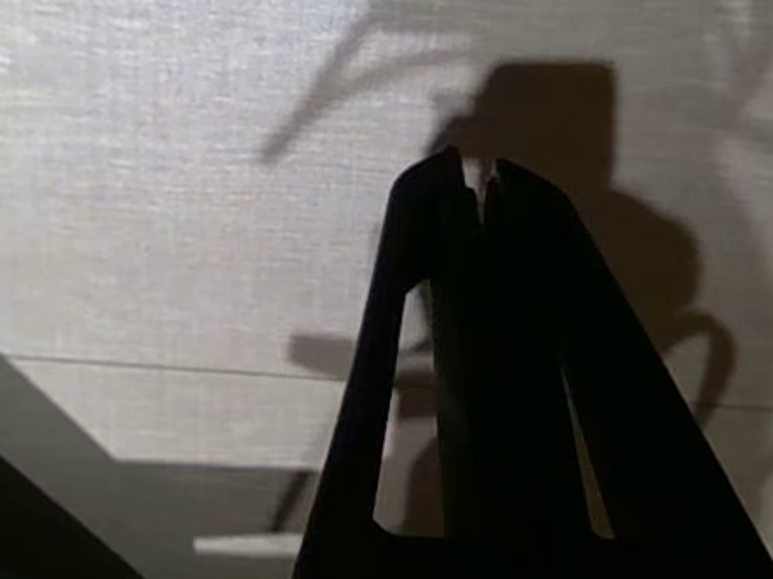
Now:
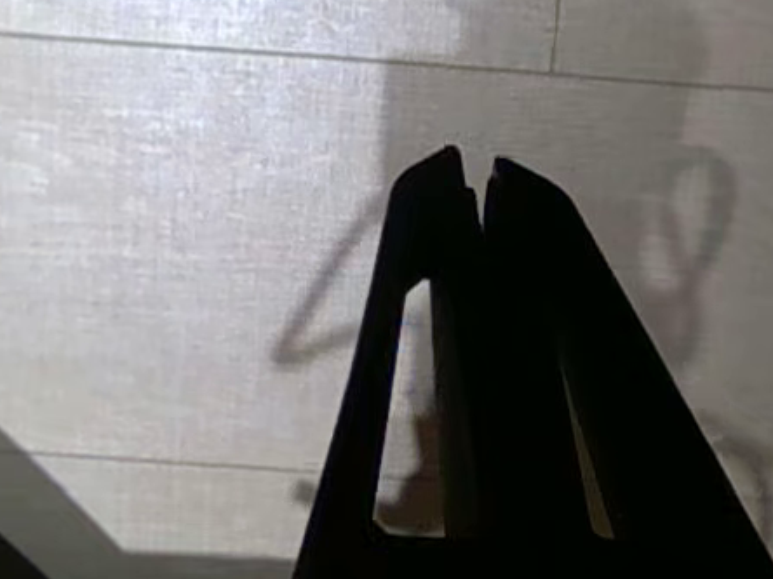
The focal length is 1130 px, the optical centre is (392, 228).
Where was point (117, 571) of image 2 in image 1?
[109, 478]
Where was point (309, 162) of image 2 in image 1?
[310, 41]
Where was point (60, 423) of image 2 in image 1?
[38, 326]
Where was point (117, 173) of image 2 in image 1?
[89, 51]
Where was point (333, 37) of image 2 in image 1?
out of view
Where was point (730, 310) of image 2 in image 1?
out of view
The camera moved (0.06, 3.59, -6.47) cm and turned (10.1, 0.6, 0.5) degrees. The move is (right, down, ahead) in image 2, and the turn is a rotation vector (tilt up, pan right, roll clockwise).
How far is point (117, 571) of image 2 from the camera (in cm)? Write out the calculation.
In image 1: (109, 478)
Lens distortion: small
Corrected for the turn = (109, 478) rotated by (-10.1, -0.6, -0.5) degrees = (83, 702)
Parallax in y = 702 - 571 = 131 px
Pixels from centre = 702 - 228 = 474 px
Depth = (focal length * move down - pixels from centre * move ahead) / parallax = (1130 * 3.59 - 474 * (-6.47)) / 131 = (4056.7 - (-3066.78)) / 131 = 7123.48 / 131 = 54.4 cm
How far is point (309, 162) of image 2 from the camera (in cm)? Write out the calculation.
In image 1: (310, 41)
Lens distortion: small
Corrected for the turn = (310, 41) rotated by (-10.1, -0.6, -0.5) degrees = (298, 243)
Parallax in y = 243 - 162 = 81 px
Pixels from centre = 243 - 228 = 15 px
Depth = (focal length * move down - pixels from centre * move ahead) / parallax = (1130 * 3.59 - 15 * (-6.47)) / 81 = (4056.7 - (-97.05)) / 81 = 4153.75 / 81 = 51.3 cm
